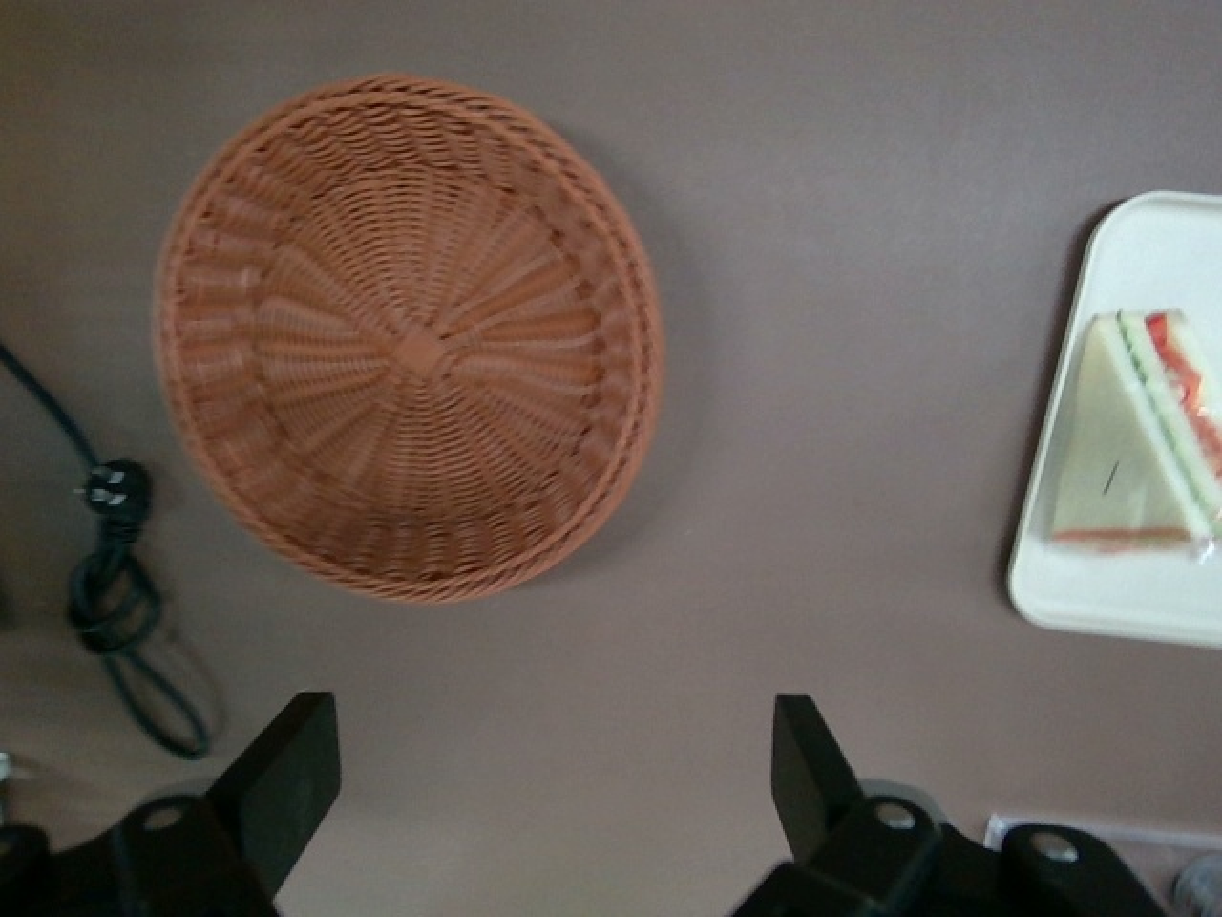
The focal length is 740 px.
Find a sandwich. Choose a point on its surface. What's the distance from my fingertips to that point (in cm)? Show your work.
Where the fingertips would meet: at (561, 705), depth ≈ 16.3 cm
Sandwich: at (1138, 486), depth ≈ 41.6 cm
Forward = object depth - fingertip depth = 41.6 - 16.3 = 25.3 cm
Right of the fingertips ≈ 30.8 cm
Down from the fingertips ≈ -4.2 cm
Total distance = sqrt(forward^2 + right^2 + down^2) = sqrt(25.3^2 + 30.8^2 + (-4.2)^2) = 40.1 cm
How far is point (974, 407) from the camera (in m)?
0.46
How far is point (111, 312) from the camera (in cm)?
47.6
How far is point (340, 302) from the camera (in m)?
0.45
